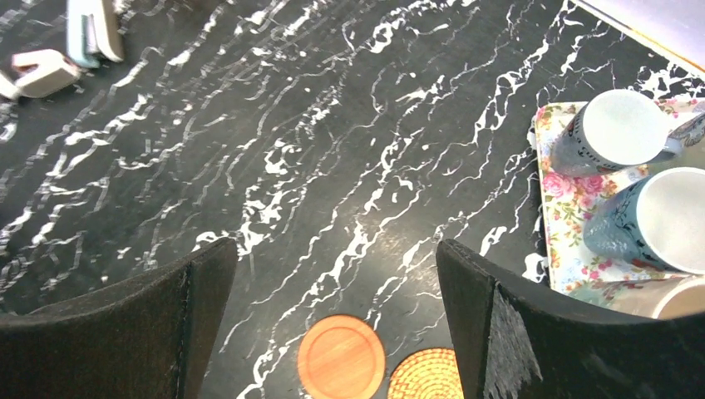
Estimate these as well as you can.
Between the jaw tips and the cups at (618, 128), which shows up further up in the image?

the cups at (618, 128)

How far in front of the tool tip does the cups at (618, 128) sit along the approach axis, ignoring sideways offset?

16.0 centimetres

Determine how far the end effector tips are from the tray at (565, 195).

33.3 centimetres

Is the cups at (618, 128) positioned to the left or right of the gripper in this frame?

right

